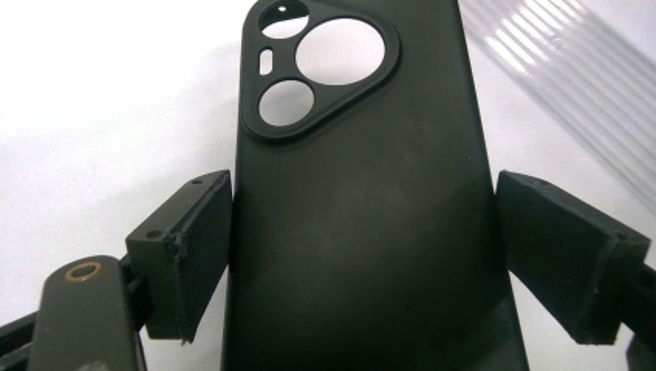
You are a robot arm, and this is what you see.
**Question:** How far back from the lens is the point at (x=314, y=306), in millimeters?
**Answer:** About 87mm.

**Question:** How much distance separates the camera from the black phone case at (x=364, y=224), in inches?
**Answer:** About 3.6in.

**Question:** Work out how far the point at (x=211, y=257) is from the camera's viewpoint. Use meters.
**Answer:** About 0.082m.

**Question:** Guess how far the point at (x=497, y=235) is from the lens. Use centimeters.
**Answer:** About 8.8cm.

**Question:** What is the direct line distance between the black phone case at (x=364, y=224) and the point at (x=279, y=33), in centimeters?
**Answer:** About 12.7cm.

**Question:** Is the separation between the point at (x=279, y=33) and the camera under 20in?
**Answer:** Yes.

